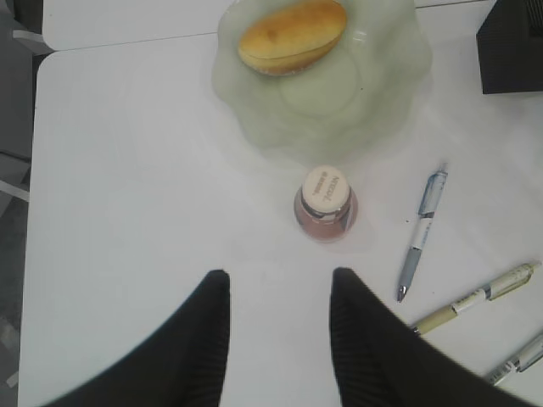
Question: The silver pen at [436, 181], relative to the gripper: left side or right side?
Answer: I'd say right.

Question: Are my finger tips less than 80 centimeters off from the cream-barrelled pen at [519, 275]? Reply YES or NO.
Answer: YES.

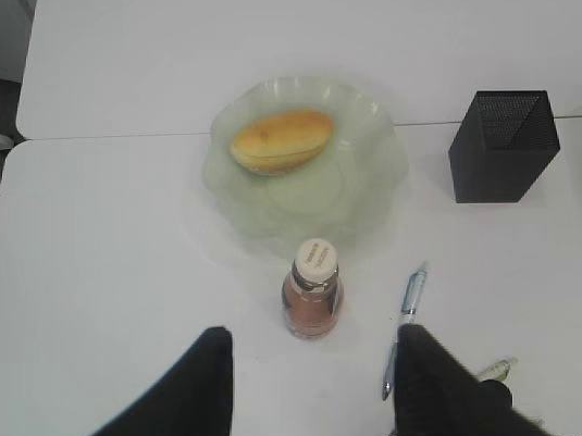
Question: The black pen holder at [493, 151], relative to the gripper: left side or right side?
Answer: I'd say right.

